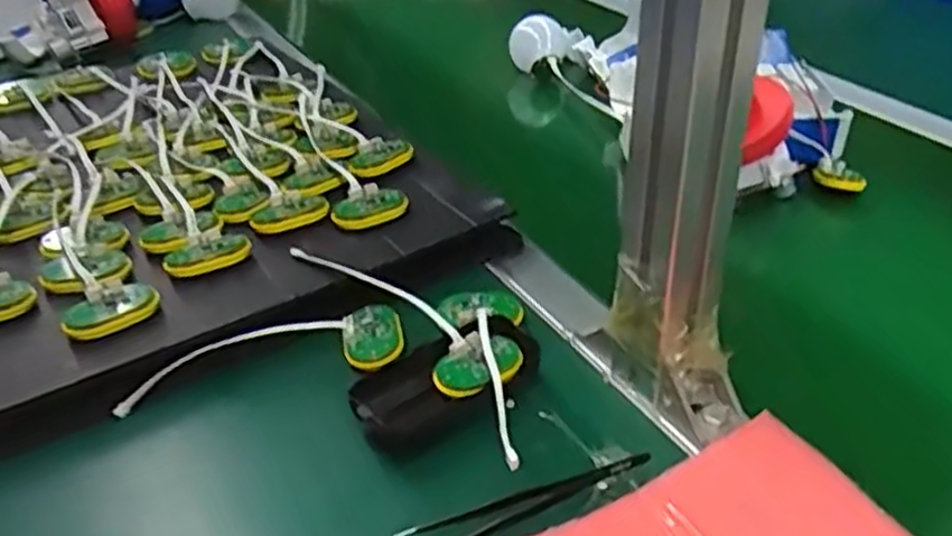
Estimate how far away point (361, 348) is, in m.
0.485
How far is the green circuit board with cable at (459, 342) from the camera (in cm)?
51.8
